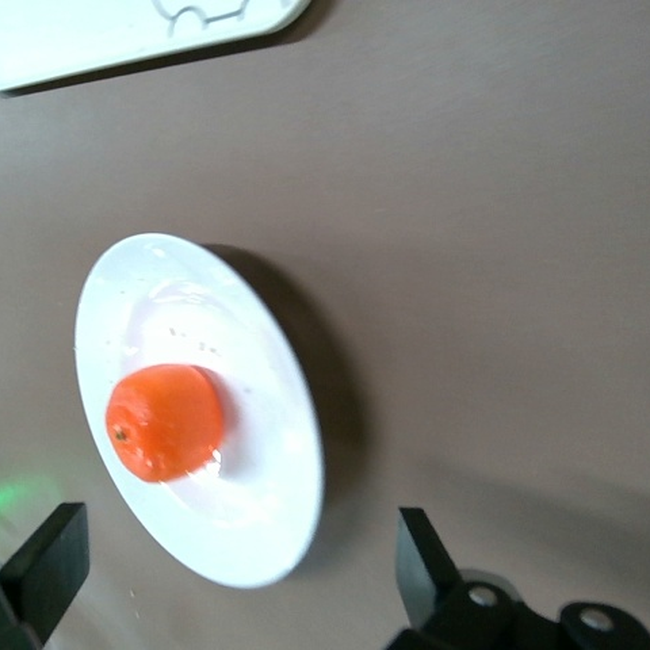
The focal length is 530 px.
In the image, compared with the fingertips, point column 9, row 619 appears lower.
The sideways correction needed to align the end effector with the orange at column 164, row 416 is 55mm left.
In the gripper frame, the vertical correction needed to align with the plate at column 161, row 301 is 55mm up.
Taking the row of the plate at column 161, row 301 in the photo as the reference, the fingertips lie below it.
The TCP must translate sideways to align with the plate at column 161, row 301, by 66mm left.
